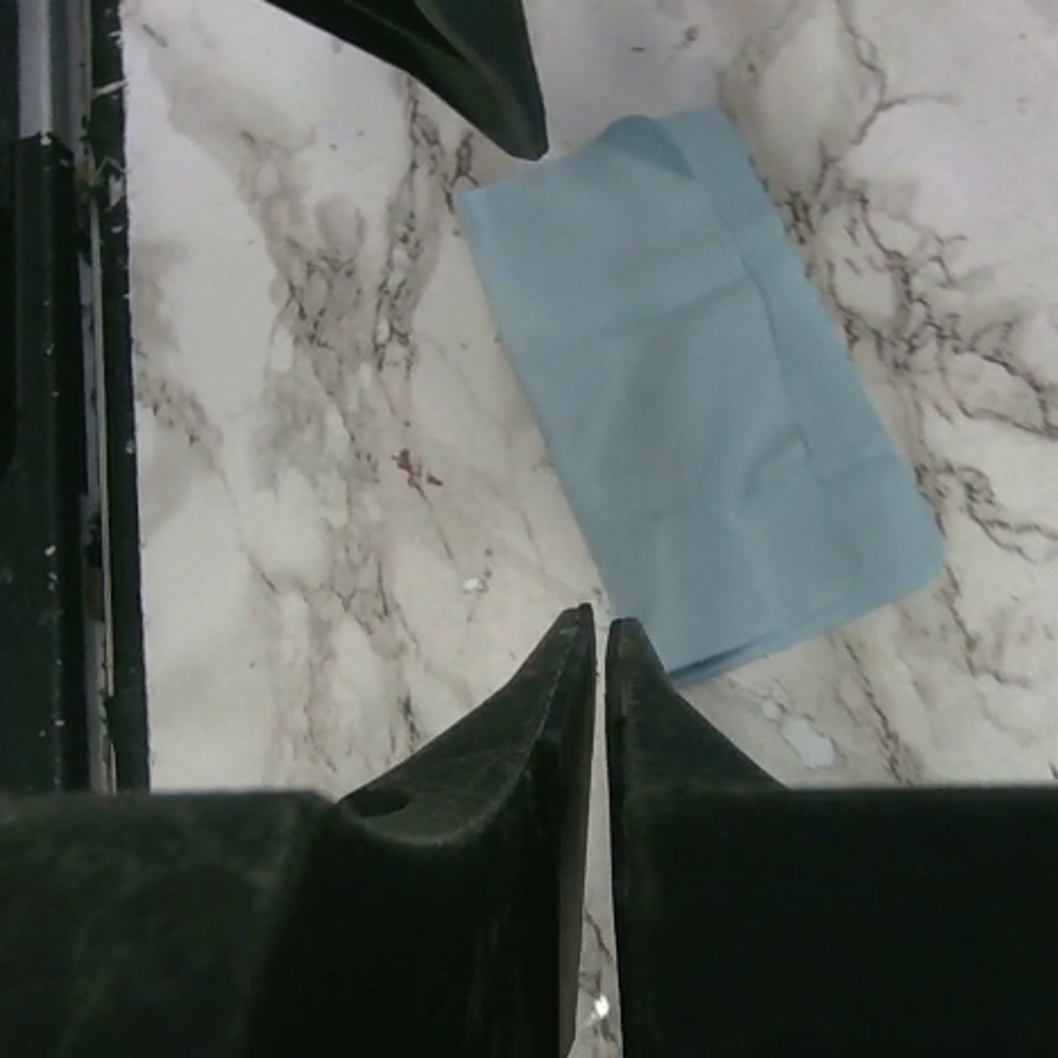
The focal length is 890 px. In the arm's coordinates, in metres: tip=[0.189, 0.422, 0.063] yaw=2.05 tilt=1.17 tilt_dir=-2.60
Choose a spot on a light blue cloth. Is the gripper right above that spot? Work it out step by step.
Light blue cloth: pixel (751, 510)
Where the gripper would land: (642, 677)
Offset right in the picture ≈ 0.026 m
Offset up in the picture ≈ 0.036 m
Picture right, in the arm's axes = (cos(yaw), sin(yaw)) = (cos(2.05), sin(2.05)) = (-0.461, 0.887)
Picture up, in the arm's axes = (-sin(yaw), cos(yaw)) = (-0.887, -0.461)
Move = offset right * picture right + offset up * picture up = 0.026 * (-0.461, 0.887) + 0.036 * (-0.887, -0.461) = (-0.044, 0.006) m
New position = tip + move = (0.189, 0.422) + (-0.044, 0.006) = (0.145, 0.428) m
Length of the move = sqrt((-0.044)^2 + 0.006^2) = 0.044 m
Lined up (within 0.02 m)? 0.044 >= 0.02, so no
